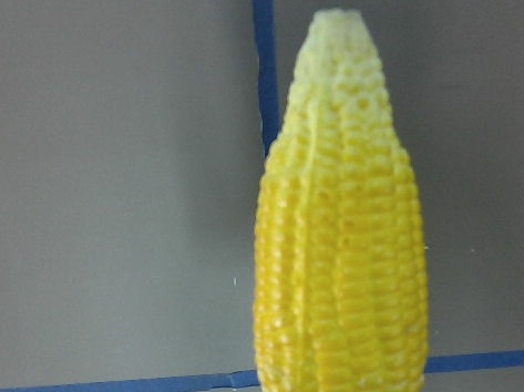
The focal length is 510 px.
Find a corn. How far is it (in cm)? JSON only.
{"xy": [340, 307], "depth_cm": 11.8}
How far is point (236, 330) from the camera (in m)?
0.30
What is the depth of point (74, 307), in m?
0.29
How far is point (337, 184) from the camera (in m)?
0.12
